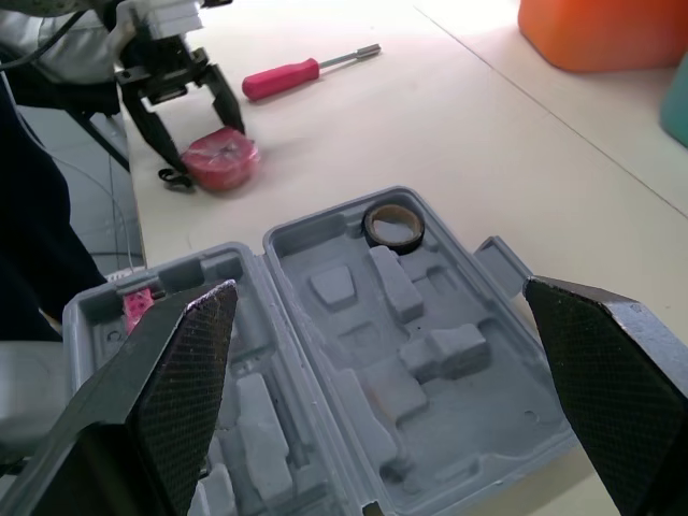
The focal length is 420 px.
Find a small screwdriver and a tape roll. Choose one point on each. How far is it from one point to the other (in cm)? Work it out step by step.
Small screwdriver: pixel (273, 81), depth ≈ 43.0 cm
Tape roll: pixel (392, 226), depth ≈ 30.7 cm
Offset across the image ≈ 19.4 cm
Depth offset = 43.0 - 30.7 = 12.3 cm
Straight-line distance = √(offset across the image² + depth offset²) = √(19.4² + 12.3²) = 23.0 cm
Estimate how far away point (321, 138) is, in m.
0.391
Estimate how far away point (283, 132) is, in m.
0.398
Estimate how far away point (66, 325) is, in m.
0.256
